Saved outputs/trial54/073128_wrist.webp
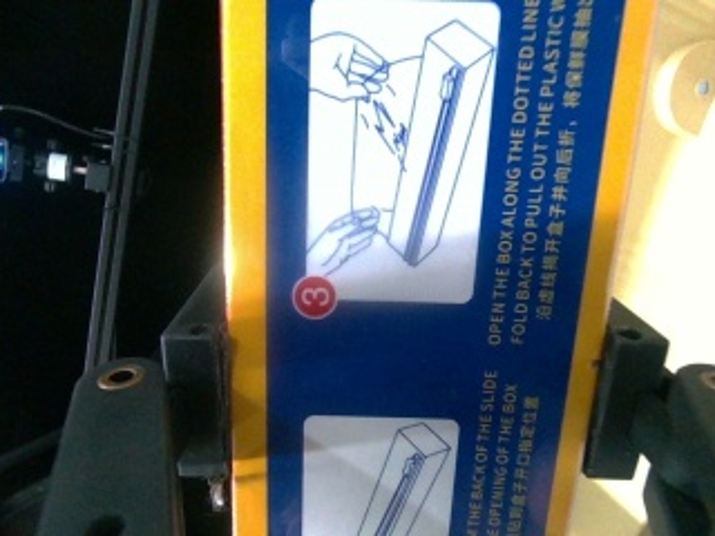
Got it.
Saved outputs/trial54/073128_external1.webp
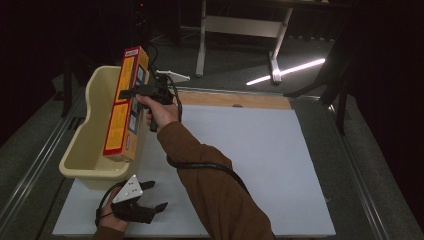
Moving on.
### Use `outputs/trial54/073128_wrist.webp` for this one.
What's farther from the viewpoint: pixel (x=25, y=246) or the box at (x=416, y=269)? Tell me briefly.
Of pixel (x=25, y=246) and the box at (x=416, y=269), the one with the larger depth is pixel (x=25, y=246).

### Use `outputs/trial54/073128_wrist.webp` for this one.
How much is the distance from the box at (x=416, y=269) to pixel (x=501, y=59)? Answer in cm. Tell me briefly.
The actual distance between the box at (x=416, y=269) and pixel (x=501, y=59) is close to 3.2 cm.

